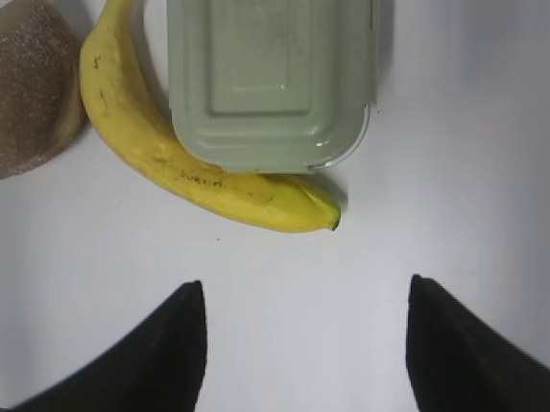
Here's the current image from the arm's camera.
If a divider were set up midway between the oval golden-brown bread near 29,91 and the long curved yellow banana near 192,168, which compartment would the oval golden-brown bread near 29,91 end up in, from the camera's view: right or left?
Left

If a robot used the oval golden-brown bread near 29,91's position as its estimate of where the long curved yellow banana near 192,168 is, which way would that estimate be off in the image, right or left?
Left

